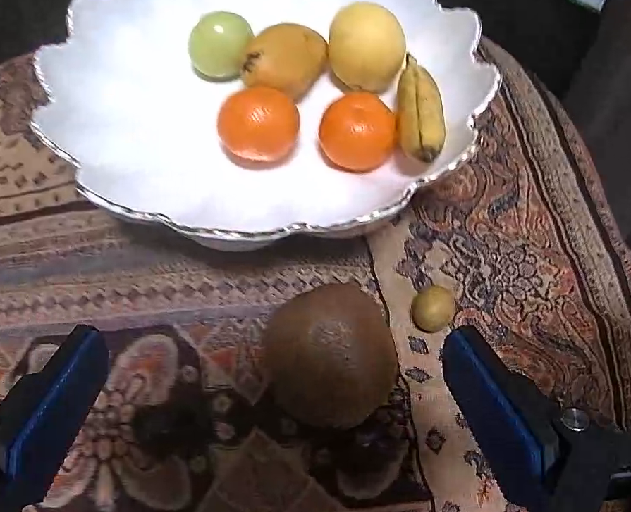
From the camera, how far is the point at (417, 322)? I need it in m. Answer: Looks like 0.217 meters.
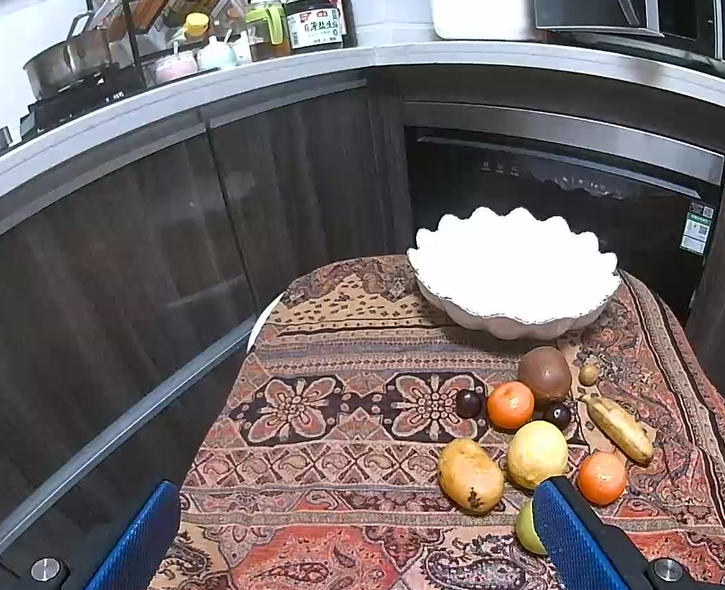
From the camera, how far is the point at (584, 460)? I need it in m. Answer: Looks like 0.319 meters.
